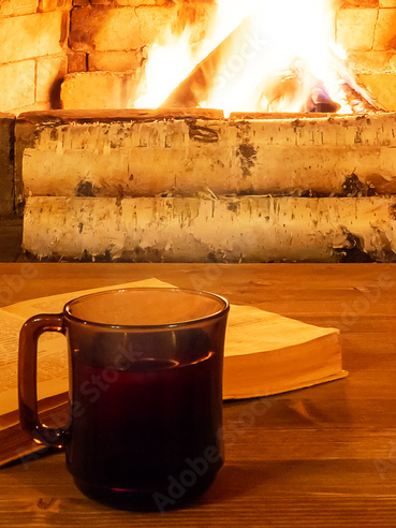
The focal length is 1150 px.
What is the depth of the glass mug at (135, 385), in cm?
56.2
